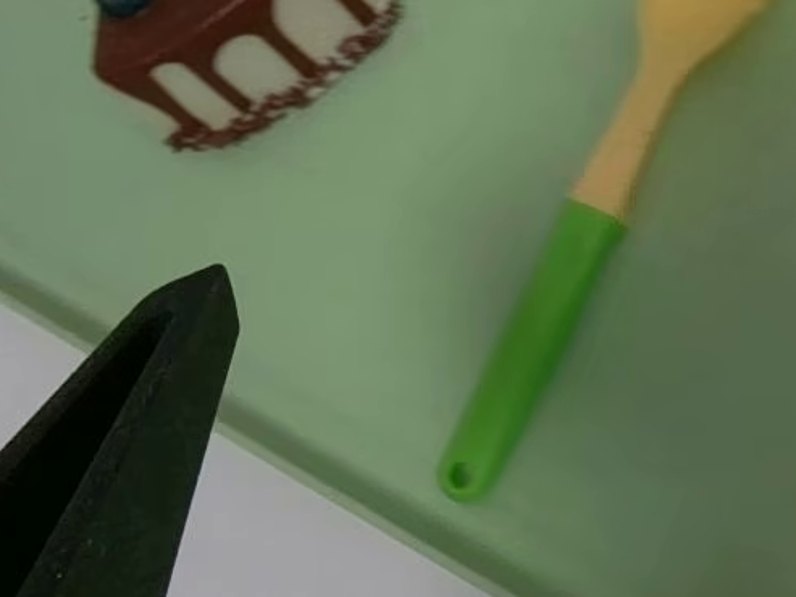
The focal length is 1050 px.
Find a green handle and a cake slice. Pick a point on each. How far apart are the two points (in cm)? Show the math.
Green handle: at (586, 234), depth ≈ 25.0 cm
Cake slice: at (242, 8), depth ≈ 25.7 cm
Difference across the image ≈ 10.1 cm
Depth difference = 25.7 − 25.0 = 0.7 cm
Total distance = √(difference across the image² + depth difference²) = √(10.1² + 0.7²) = 10.1 cm
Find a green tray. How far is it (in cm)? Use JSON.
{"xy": [716, 525], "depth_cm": 24.1}
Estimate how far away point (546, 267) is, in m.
0.251
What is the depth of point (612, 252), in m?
0.260
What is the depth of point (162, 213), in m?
0.303
